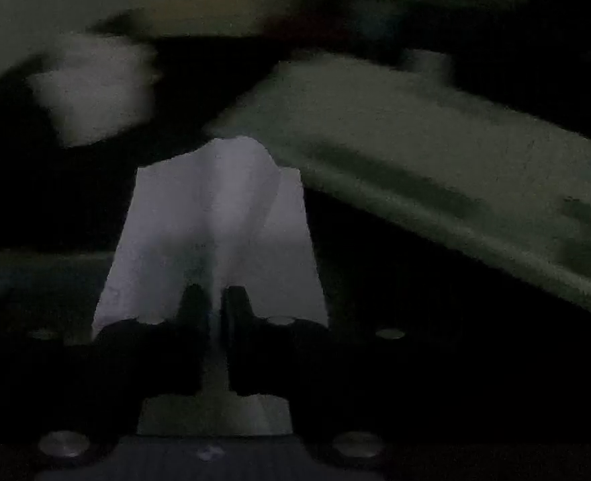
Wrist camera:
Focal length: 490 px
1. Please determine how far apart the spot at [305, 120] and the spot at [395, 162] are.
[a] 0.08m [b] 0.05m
[a] 0.08m
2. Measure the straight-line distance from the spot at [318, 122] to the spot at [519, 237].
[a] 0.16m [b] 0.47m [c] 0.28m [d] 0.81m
[a] 0.16m
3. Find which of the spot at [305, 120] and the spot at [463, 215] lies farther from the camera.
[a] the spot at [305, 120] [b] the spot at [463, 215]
[a] the spot at [305, 120]
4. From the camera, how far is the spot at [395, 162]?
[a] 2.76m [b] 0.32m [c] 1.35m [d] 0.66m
[b] 0.32m
